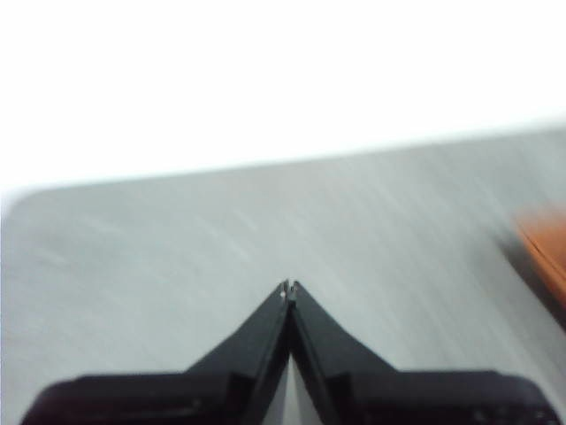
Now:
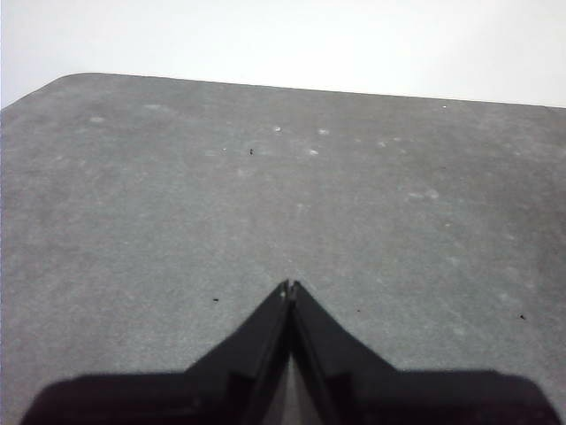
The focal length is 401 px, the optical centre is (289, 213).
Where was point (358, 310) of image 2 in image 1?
hidden
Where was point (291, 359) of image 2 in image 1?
on the gripper
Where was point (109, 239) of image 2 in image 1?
hidden
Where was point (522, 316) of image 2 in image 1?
hidden
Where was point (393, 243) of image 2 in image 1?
hidden
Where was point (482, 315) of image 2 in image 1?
hidden
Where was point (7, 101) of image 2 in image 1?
out of view
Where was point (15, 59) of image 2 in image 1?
out of view
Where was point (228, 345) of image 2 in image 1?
on the gripper
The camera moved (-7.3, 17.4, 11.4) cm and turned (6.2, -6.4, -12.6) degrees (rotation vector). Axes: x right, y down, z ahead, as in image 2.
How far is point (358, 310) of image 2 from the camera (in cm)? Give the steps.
In image 1: hidden, so can't triangulate
Depth ≈ 28.1 cm
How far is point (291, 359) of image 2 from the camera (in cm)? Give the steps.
In image 1: it moves with the camera, so can't triangulate
Depth ≈ 12.5 cm
